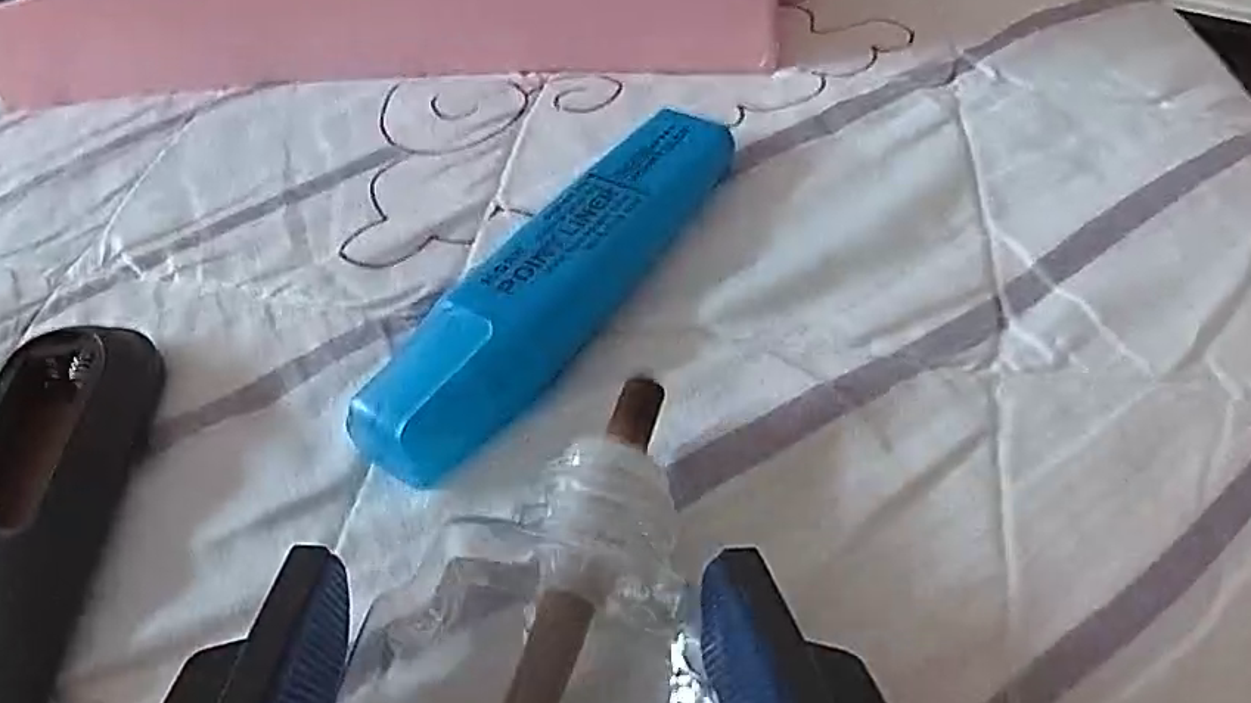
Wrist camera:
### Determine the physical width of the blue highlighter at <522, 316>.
Approx. 24 mm

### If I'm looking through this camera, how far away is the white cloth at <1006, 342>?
Approx. 148 mm

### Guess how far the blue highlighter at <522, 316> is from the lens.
Approx. 159 mm

